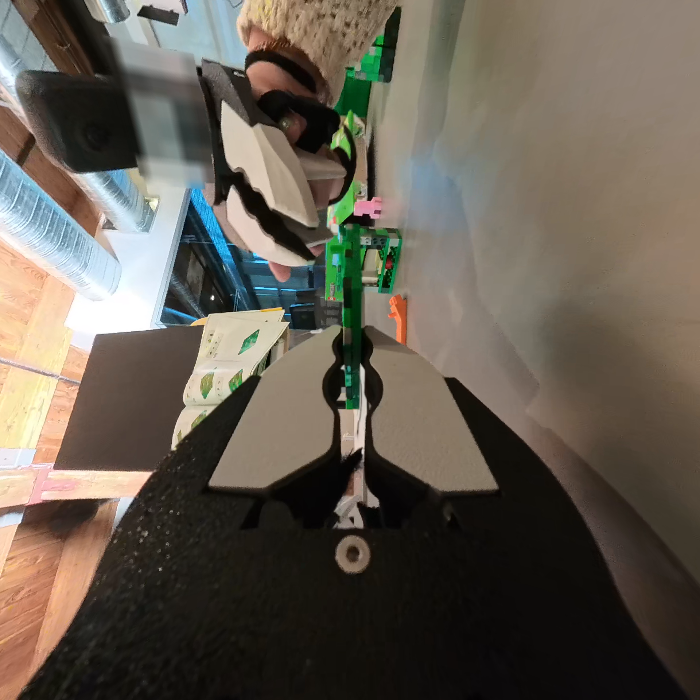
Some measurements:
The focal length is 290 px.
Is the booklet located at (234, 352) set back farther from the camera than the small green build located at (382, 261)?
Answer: yes
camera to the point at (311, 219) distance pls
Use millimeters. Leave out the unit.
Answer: 141
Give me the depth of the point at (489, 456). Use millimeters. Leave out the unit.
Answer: 71
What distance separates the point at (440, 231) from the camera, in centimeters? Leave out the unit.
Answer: 20.1
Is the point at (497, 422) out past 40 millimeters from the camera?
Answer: yes
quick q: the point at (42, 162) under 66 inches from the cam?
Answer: no
